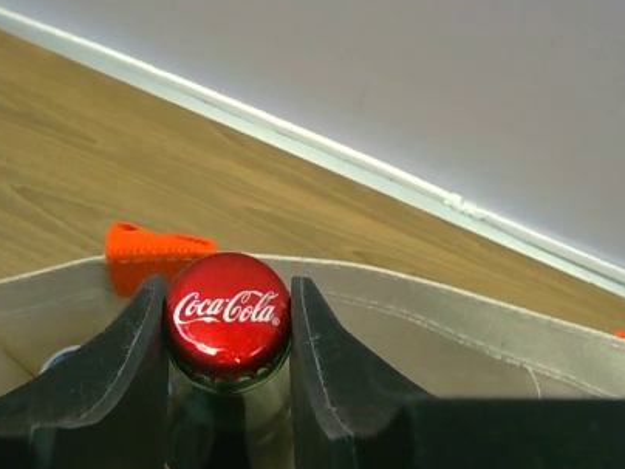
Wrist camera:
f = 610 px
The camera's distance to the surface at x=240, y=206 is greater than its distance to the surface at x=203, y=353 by 399 mm.
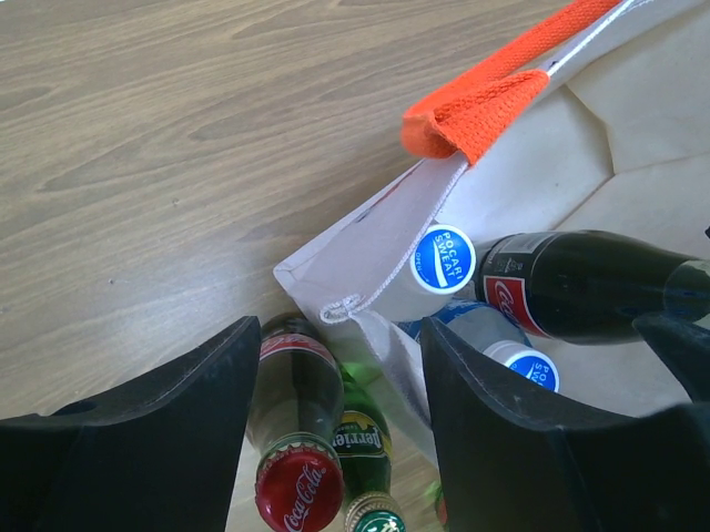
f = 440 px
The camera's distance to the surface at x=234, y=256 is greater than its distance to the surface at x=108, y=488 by 303 mm.
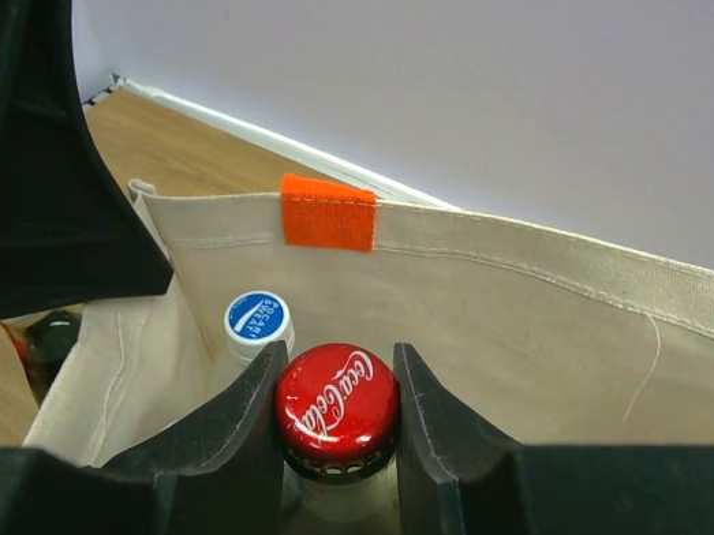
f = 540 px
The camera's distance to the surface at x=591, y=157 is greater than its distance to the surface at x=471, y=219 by 240 mm.
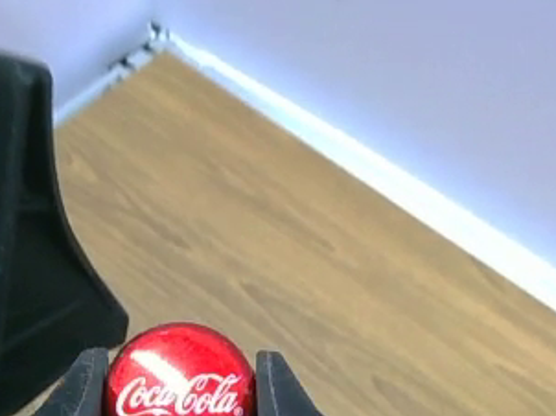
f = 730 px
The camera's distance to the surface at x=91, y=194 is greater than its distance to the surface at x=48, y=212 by 404 mm.
